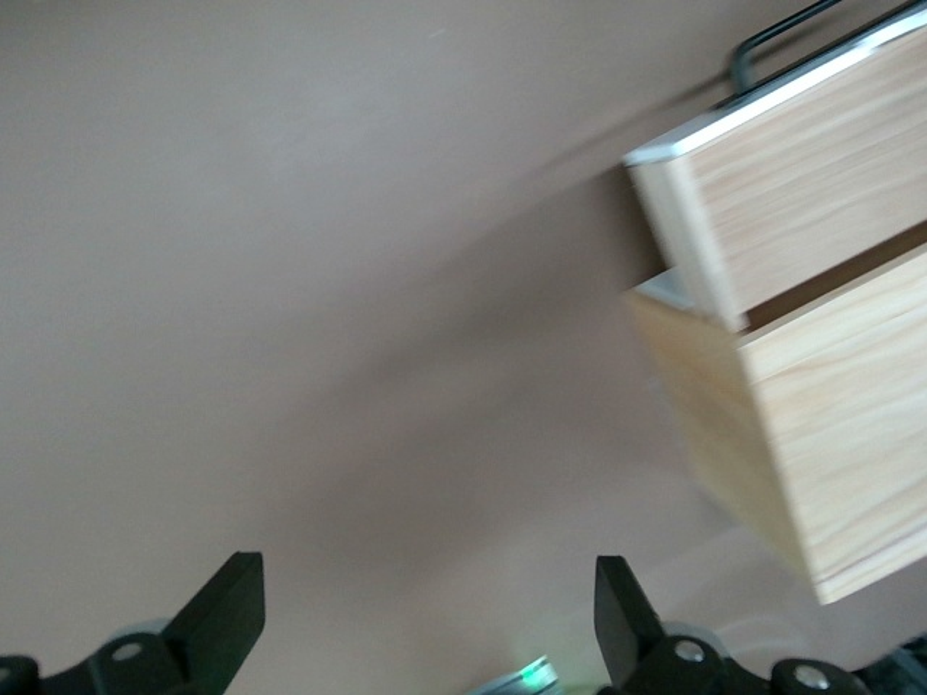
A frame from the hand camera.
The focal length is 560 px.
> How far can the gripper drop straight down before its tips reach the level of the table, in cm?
39.7 centimeters
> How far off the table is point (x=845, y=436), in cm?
20.7 centimeters
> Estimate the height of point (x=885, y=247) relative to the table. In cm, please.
17.2 centimeters
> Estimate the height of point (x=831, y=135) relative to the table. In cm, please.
16.5 centimeters
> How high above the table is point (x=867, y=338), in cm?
20.7 centimeters
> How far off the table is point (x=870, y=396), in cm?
20.7 centimeters
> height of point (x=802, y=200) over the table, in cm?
16.4 centimeters
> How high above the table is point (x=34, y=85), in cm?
0.0 centimeters
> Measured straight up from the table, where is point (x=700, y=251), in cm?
16.3 centimeters
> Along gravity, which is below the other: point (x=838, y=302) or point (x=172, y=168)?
Point (x=172, y=168)
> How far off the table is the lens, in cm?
53.4 centimeters
